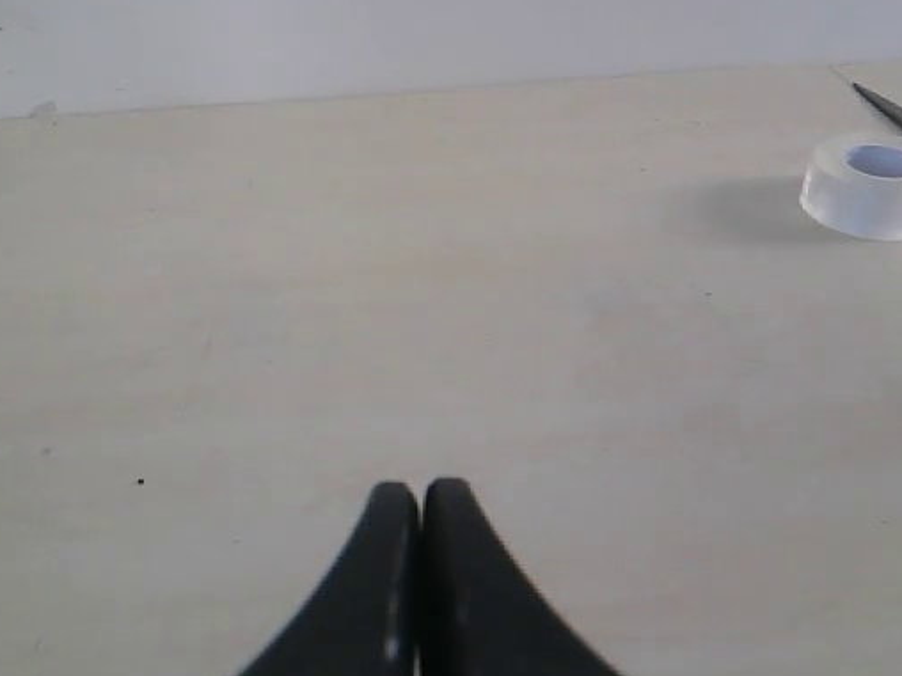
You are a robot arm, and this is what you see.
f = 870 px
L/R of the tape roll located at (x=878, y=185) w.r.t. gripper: Right
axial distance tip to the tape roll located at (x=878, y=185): 360 millimetres
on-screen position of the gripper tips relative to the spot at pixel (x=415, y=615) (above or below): Above
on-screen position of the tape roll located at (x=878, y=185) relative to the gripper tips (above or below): Above
